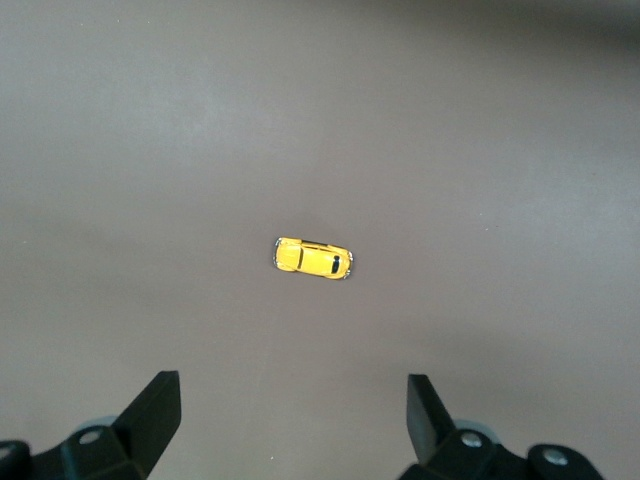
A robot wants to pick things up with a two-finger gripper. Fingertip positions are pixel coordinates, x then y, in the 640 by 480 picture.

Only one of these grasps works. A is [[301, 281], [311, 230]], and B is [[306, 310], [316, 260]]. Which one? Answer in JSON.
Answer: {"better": "A", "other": "finger_hits_object"}

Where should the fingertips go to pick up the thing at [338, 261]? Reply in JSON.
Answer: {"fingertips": [[309, 278], [317, 236]]}

